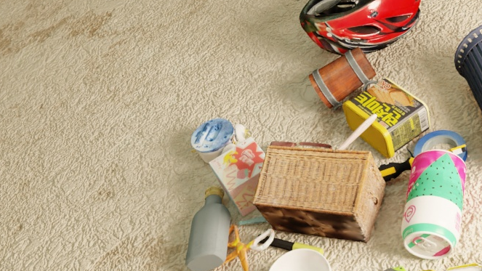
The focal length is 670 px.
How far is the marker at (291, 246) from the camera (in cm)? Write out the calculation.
Edge pixels: (261, 240), (323, 252)
True span across the line of sight ~ 10.5 cm
Apparent span = sqrt((323 - 261)**2 + (252 - 240)**2) = 63 px
Depth = focal length * true span / apparent span = 670 * 10.5 / 63 = 111.7 cm
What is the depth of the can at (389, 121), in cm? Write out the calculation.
Edge pixels: (361, 137), (415, 97)
True span across the line of sight ~ 12.4 cm
Apparent span = sqrt((415 - 361)**2 + (137 - 97)**2) = 67 px
Depth = focal length * true span / apparent span = 670 * 12.4 / 67 = 124.0 cm
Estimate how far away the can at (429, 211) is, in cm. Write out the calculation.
Edge pixels: (439, 150), (427, 259)
True span across the line of sight ~ 17.3 cm
Apparent span = sqrt((439 - 427)**2 + (259 - 150)**2) = 110 px
Depth = focal length * true span / apparent span = 670 * 17.3 / 110 = 105.4 cm
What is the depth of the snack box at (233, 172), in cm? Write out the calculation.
Edge pixels: (220, 155), (255, 210)
True span across the line of sight ~ 12.0 cm
Apparent span = sqrt((255 - 220)**2 + (210 - 155)**2) = 65 px
Depth = focal length * true span / apparent span = 670 * 12.0 / 65 = 123.7 cm
